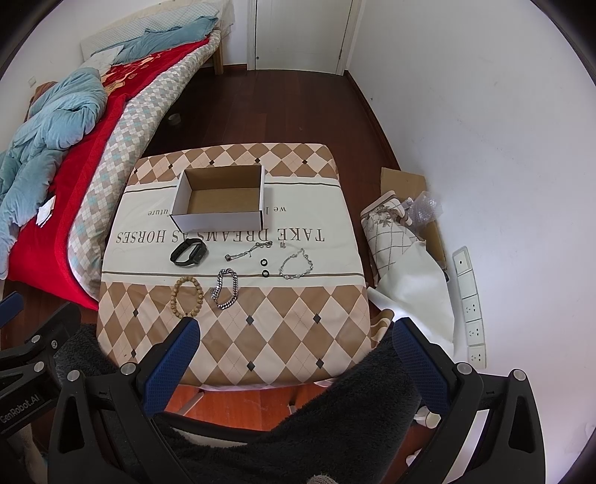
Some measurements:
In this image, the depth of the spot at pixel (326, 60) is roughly 161 cm.
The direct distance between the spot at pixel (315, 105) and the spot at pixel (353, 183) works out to 79 cm.
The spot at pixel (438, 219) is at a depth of 83 cm.
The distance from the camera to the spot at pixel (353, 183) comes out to 115 cm.
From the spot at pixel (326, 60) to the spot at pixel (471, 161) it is 185 cm.
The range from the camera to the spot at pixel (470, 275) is 64 cm.
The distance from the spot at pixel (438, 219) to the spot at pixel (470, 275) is 29 cm.
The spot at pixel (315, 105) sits 144 cm from the camera.
